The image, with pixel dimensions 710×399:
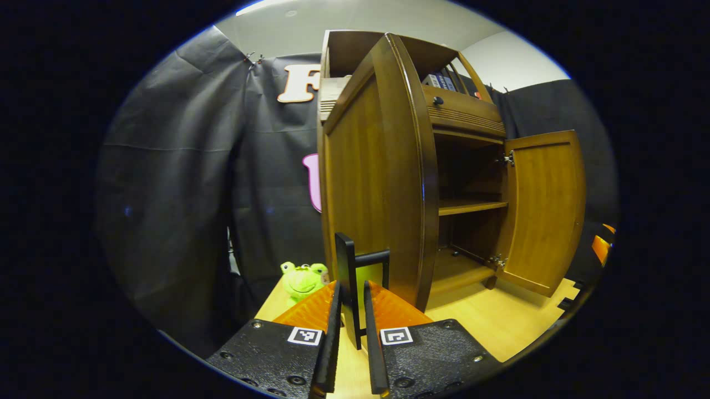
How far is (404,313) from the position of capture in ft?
0.29

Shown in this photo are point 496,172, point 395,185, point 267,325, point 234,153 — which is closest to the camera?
point 267,325

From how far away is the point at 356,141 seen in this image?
23.1 cm

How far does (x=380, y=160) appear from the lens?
173 millimetres

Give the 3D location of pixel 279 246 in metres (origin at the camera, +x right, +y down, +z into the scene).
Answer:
(-0.354, 0.239, 0.756)

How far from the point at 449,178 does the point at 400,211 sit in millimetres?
730

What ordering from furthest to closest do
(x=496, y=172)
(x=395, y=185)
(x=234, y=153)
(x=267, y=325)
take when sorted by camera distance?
(x=234, y=153) > (x=496, y=172) > (x=395, y=185) > (x=267, y=325)

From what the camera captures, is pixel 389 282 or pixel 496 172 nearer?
pixel 389 282

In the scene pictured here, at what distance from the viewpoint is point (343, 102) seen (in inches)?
9.59

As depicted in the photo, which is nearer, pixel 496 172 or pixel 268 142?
pixel 496 172

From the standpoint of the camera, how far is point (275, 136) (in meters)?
0.73

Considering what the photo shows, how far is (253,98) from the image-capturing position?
67.7 centimetres

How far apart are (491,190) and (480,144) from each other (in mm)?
184

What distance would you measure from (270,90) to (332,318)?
109.1cm

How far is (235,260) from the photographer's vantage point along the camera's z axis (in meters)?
0.65

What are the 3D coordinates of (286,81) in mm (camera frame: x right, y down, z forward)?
(-386, -776, 724)

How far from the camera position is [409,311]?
0.09 metres

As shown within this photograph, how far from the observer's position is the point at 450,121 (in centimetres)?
36.0

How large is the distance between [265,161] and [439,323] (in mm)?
855

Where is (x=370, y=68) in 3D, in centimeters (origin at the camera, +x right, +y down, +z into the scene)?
(1.9, -17.9, 15.3)

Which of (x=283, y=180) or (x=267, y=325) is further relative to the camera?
(x=283, y=180)

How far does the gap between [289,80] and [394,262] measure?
110.2 cm

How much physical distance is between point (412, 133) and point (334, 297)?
0.498 feet
